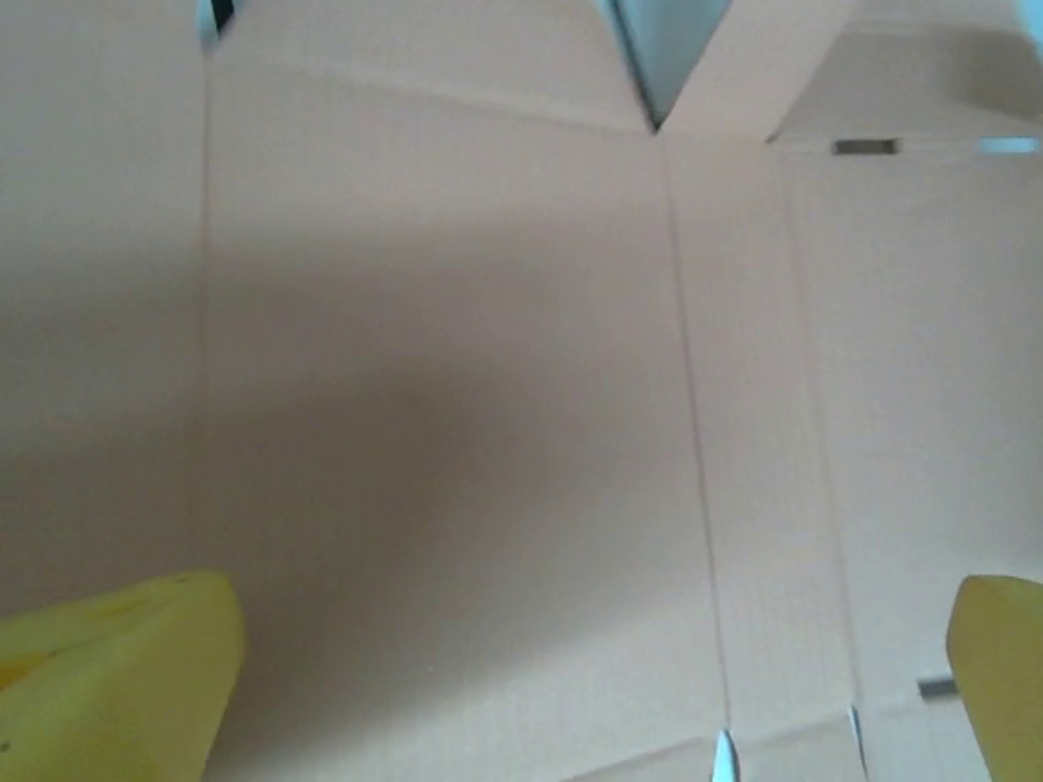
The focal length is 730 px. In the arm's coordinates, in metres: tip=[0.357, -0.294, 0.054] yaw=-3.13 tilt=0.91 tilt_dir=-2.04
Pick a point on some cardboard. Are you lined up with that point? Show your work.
Cardboard: pixel (594, 443)
Where the gripper would land if lowered straight down: (453, 600)
Error right in the picture ≈ 0.030 m
Error up in the picture ≈ 0.033 m
Picture right, in the arm's axes = (cos(yaw), sin(yaw)) = (cos(-3.13), sin(-3.13)) = (-1.000, -0.012)
Picture up, in the arm's axes = (-sin(yaw), cos(yaw)) = (0.012, -1.000)
Move = error right * picture right + error up * picture up = 0.030 * (-1.000, -0.012) + 0.033 * (0.012, -1.000) = (-0.030, -0.033) m
Goal = tip + move = (0.357, -0.294) + (-0.030, -0.033) = (0.327, -0.327) m
Distance to move = sqrt((-0.030)^2 + (-0.033)^2) = 0.045 m
Lined up (within 0.02 m)? 0.045 >= 0.02, so no
